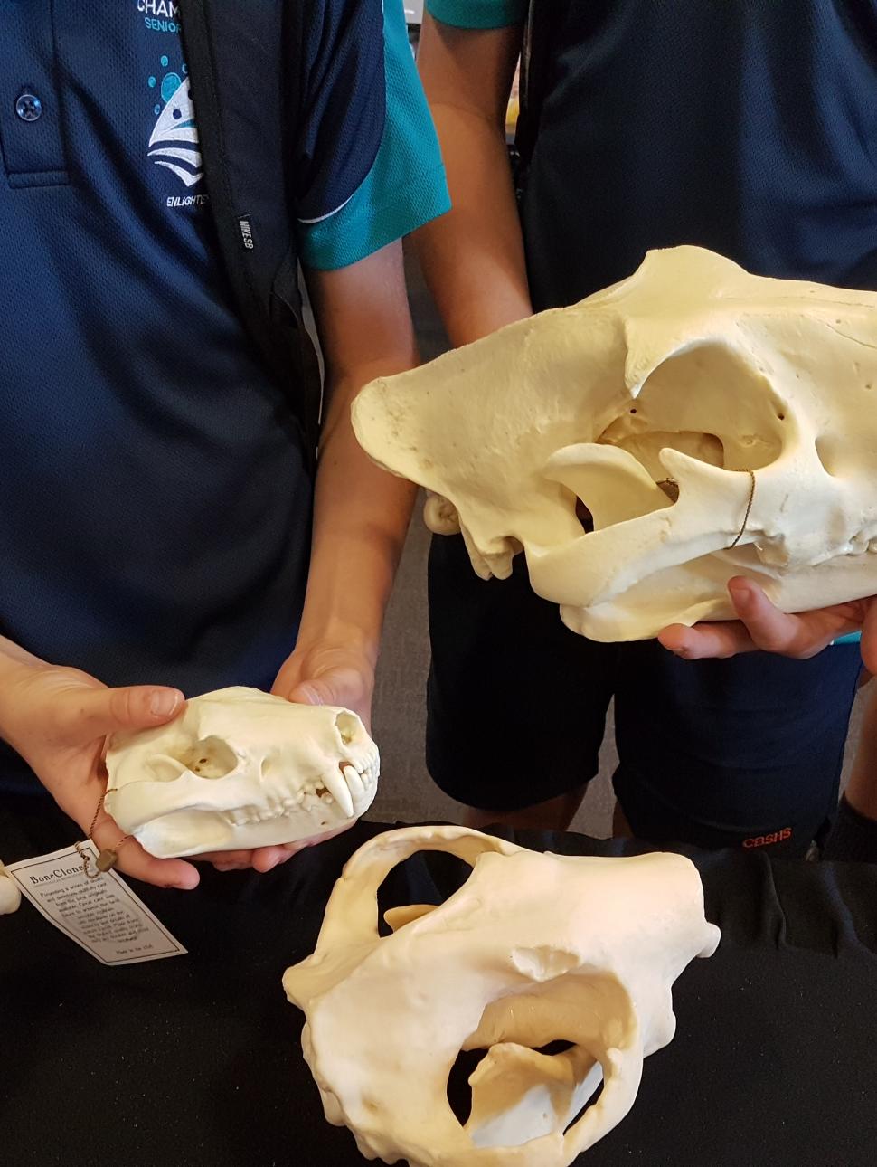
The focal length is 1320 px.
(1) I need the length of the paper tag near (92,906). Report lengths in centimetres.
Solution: 9.6 centimeters
